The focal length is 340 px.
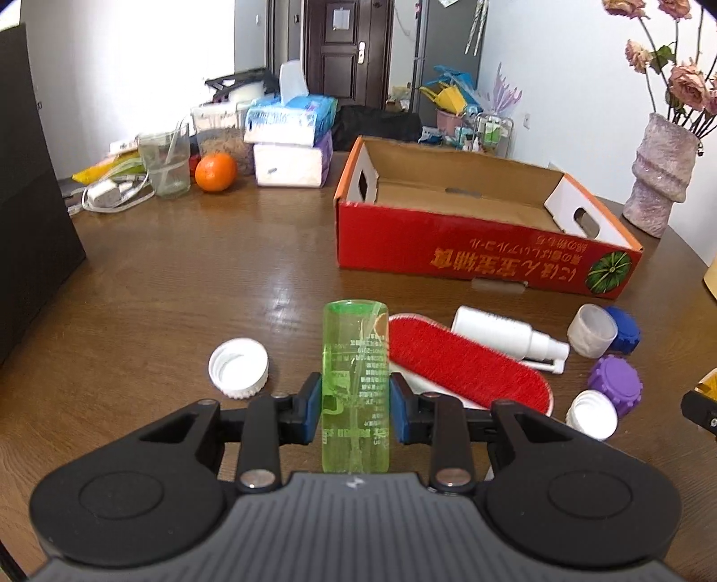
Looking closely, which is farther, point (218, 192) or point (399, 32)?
point (399, 32)

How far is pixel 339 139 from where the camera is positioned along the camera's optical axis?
1621 mm

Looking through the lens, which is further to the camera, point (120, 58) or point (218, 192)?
point (120, 58)

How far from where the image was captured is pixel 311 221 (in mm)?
385

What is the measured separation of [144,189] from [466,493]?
60.9 centimetres

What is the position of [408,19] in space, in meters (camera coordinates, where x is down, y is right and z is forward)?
(-3.625, 0.662, 3.184)

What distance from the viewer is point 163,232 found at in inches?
14.27

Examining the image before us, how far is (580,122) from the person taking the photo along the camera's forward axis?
1.03m

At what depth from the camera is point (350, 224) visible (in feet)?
0.92

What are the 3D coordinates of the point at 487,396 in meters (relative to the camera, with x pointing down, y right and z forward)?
(0.058, 0.077, 0.183)

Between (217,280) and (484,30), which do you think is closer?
(217,280)

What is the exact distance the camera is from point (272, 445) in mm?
72

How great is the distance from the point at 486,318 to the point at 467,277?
0.274ft

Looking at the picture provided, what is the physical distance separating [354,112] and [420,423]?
1.81 metres

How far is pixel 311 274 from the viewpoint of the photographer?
0.31m

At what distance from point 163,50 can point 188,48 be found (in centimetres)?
26.1

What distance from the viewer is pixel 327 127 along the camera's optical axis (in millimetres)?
460

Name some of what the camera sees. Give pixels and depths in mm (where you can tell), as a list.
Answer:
- open red cardboard box (471, 251): 287 mm
- clear green spray bottle (355, 381)
- white spray bottle (507, 336): 227 mm
- glass cup (166, 164)
- red lint brush (466, 363): 201 mm
